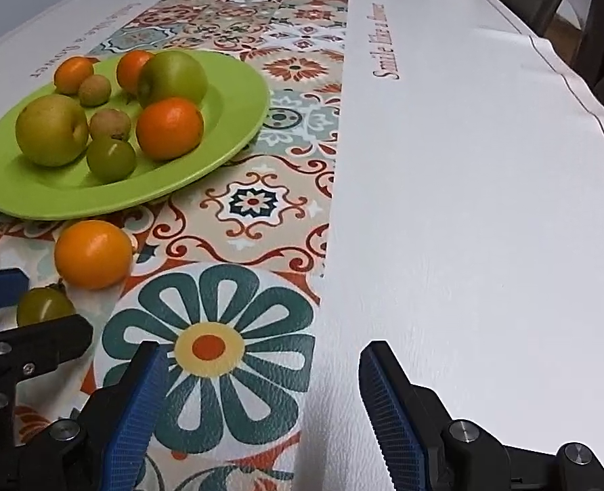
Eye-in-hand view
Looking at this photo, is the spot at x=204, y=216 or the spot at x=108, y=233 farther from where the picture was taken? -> spot at x=204, y=216
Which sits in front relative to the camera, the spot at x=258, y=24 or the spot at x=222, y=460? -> spot at x=222, y=460
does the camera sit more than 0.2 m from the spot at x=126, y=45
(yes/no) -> yes
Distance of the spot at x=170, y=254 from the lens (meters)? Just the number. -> 0.203
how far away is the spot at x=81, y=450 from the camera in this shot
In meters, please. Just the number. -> 0.070
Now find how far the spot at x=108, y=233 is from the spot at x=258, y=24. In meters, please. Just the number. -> 0.372
